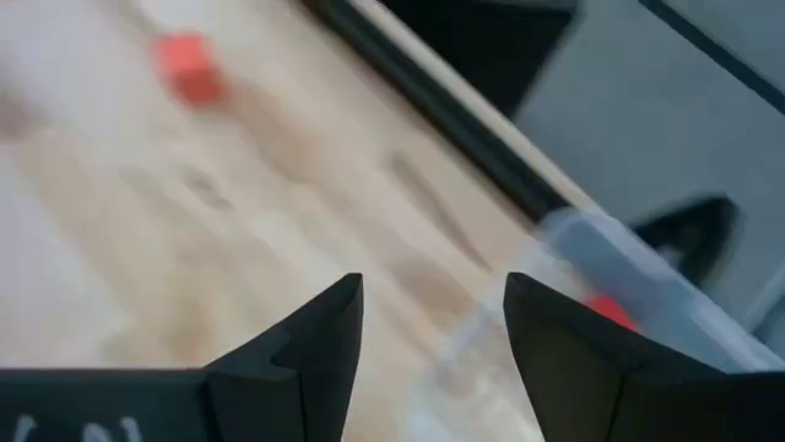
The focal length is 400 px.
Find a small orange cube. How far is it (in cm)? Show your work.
Position in the image: (189, 73)
Edge pixels: (162, 76), (215, 62)
Apparent size = √((215 - 162)² + (76 - 62)²) = 55 px
Physical size ≈ 3.4 cm
Distance = focal length · physical size / apparent size = 400 · 3.4 / 55 = 24.7 cm
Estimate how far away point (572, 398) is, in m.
0.072
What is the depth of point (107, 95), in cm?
27.9
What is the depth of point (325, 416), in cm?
7.3
